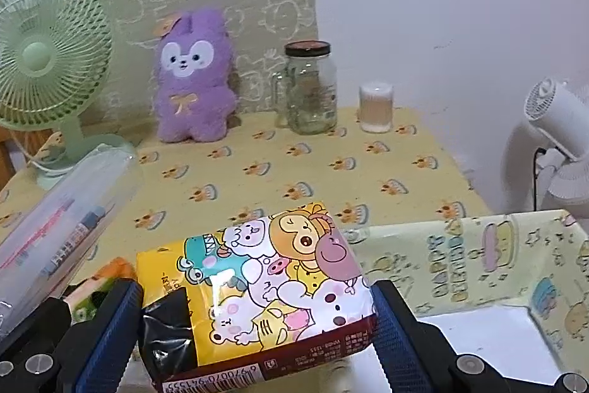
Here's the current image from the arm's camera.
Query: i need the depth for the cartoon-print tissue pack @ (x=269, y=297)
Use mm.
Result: 113 mm.
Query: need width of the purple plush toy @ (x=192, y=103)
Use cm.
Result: 11.7 cm.
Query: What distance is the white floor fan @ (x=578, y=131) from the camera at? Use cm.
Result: 51.5 cm.
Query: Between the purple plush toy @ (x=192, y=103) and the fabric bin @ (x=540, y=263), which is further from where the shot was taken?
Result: The purple plush toy.
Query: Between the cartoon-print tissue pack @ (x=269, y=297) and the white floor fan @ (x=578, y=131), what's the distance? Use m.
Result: 0.716 m.
